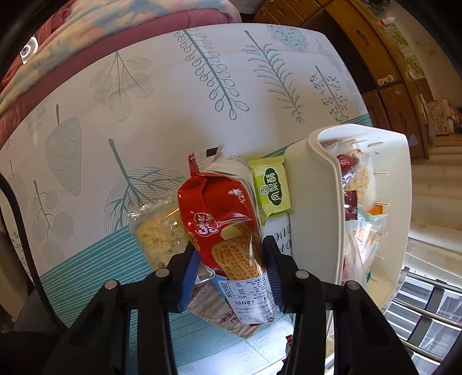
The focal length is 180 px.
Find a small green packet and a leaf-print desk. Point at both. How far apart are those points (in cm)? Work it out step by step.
Small green packet: pixel (271, 187), depth ≈ 17.8 cm
Leaf-print desk: pixel (144, 86), depth ≈ 14.7 cm
Difference in the image plane ≈ 17.1 cm
Depth difference = 17.8 − 14.7 = 3.1 cm
Straight-line distance = √(difference in the image plane² + depth difference²) = √(17.1² + 3.1²) = 17.4 cm
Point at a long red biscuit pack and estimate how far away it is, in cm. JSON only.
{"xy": [222, 228], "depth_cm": 9.7}
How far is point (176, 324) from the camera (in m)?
0.174
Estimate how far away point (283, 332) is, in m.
0.230
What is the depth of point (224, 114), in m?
0.176
